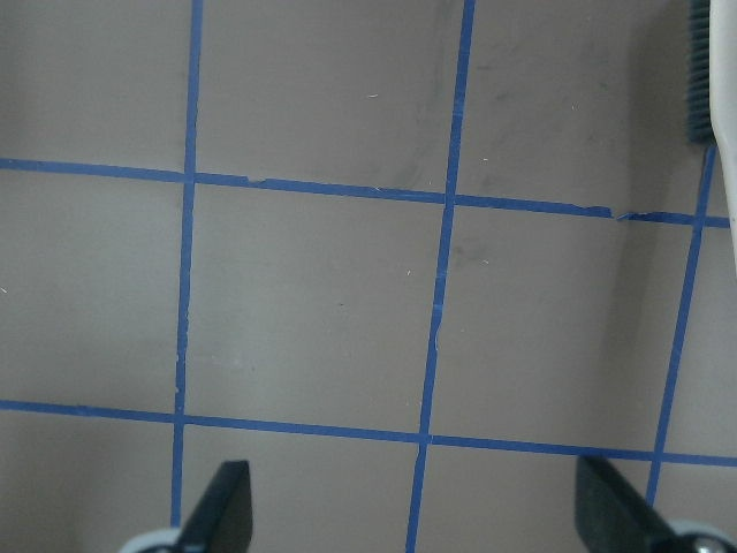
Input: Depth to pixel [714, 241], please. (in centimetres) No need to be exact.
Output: The depth of pixel [714, 241] is 51 centimetres.
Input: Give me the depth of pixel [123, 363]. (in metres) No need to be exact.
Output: From the viewpoint of this photo, pixel [123, 363] is 0.53 metres away.
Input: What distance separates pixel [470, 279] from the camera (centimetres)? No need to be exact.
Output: Pixel [470, 279] sits 51 centimetres from the camera.
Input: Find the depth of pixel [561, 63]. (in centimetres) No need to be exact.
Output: Along the camera's viewing axis, pixel [561, 63] is 48 centimetres out.
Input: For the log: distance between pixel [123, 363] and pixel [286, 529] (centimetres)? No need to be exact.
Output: The distance separating pixel [123, 363] and pixel [286, 529] is roughly 24 centimetres.
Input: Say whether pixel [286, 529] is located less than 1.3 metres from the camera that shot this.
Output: Yes.
